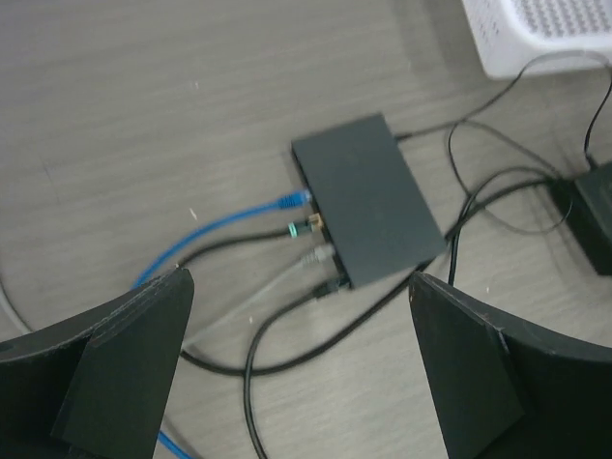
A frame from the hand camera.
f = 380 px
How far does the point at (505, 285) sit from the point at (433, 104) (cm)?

21.2 centimetres

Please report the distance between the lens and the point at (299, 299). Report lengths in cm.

36.6 centimetres

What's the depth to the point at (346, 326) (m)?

0.364 metres

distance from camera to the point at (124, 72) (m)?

0.411 metres

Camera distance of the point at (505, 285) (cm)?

38.4 centimetres

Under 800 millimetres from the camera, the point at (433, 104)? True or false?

True

